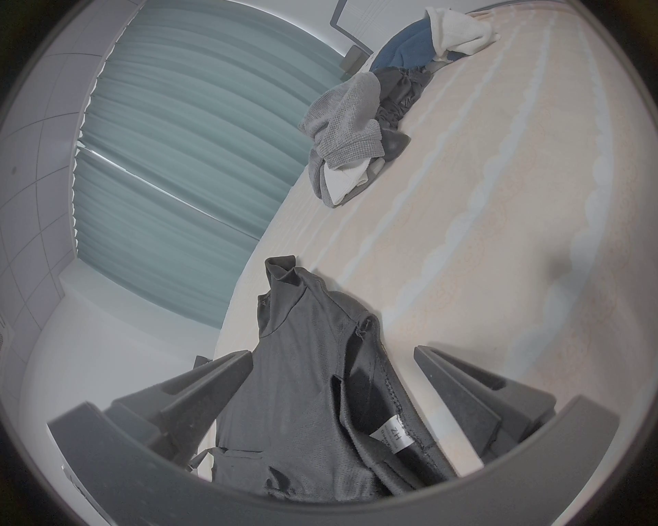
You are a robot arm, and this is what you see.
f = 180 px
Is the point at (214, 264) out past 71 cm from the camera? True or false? True
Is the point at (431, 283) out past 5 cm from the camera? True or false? True
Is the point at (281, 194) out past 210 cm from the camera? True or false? False
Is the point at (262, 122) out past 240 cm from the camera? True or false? False
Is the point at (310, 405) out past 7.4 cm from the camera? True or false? True
